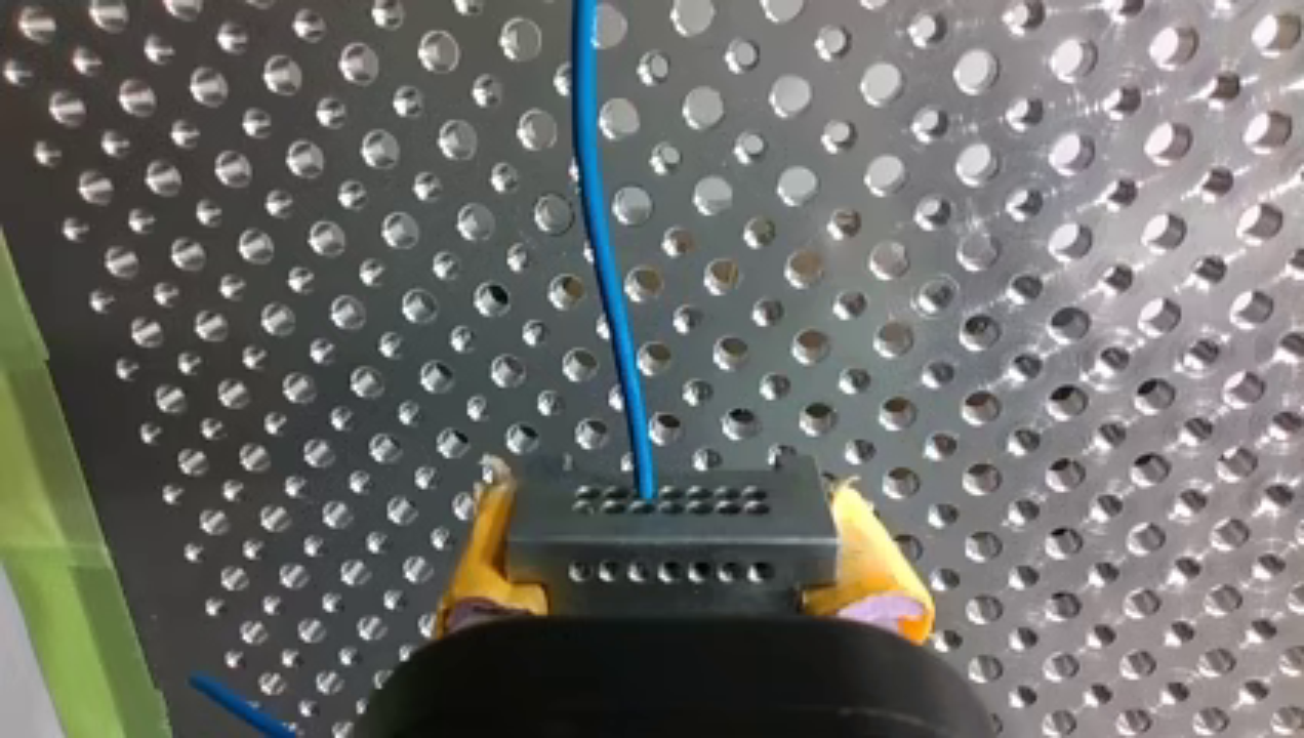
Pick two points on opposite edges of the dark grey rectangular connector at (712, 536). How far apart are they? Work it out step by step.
Physical span ≈ 4.0 cm
Edges: (508, 539), (834, 535)
Apparent span = √((834 − 508)² + (539 − 535)²) = 326 px
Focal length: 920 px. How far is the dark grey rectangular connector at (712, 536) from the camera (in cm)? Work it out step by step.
Depth = focal length × physical span ÷ apparent span = 920 × 4.0 ÷ 326 = 11.3 cm
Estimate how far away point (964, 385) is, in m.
0.23
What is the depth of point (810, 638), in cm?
8.3
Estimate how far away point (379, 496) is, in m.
0.27
